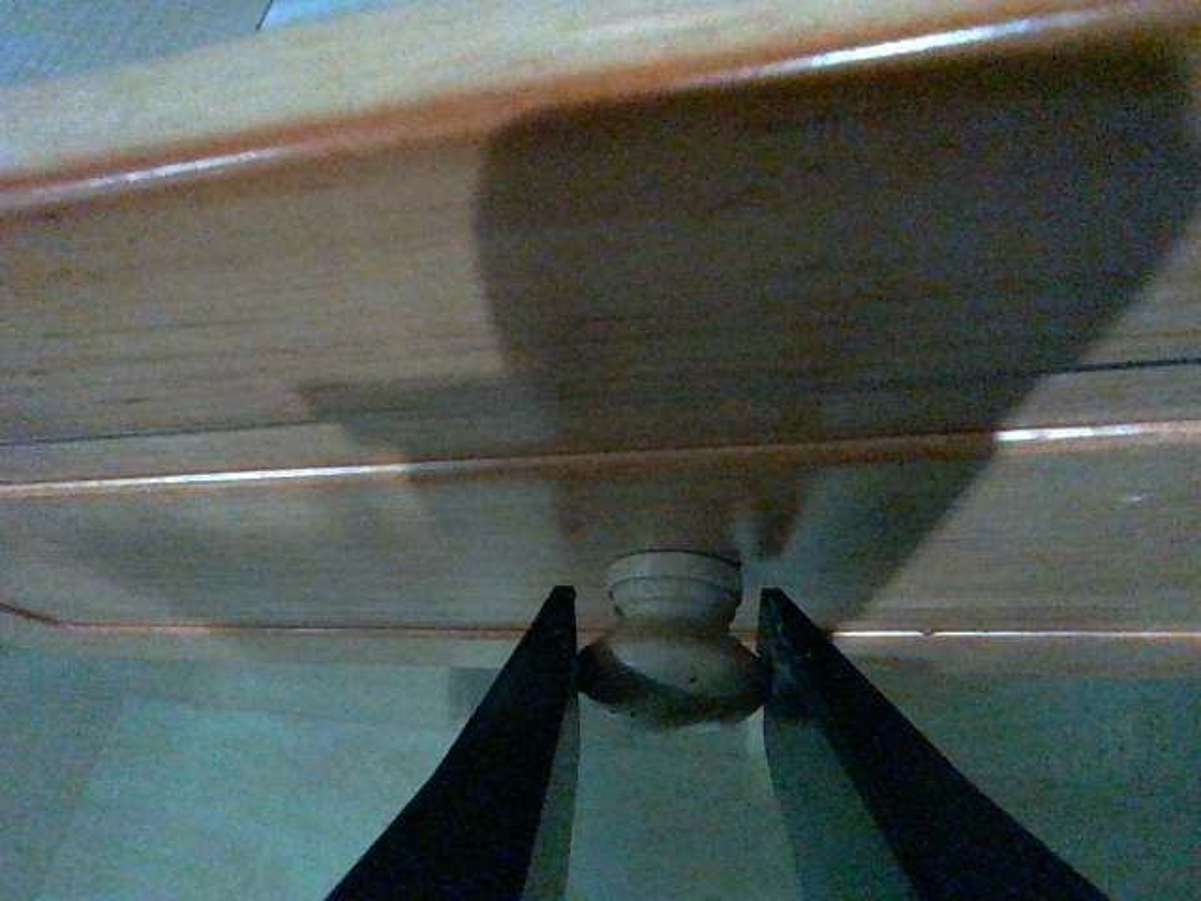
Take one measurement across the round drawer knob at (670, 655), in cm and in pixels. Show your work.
Actual size ~ 2.1 cm
Endpoints: (670, 550), (670, 727)
Apparent size = 727 - 550 = 177 px
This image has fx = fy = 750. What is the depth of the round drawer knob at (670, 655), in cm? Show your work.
Distance = focal length * actual size / apparent size = 750 * 2.1 / 177 = 8.9 cm
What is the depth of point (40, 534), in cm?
11.2
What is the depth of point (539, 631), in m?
0.079
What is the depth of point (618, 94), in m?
0.051
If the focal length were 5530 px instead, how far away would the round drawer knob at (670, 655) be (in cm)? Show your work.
Distance = focal length * actual size / apparent size = 5530 * 2.1 / 177 = 65.6 cm
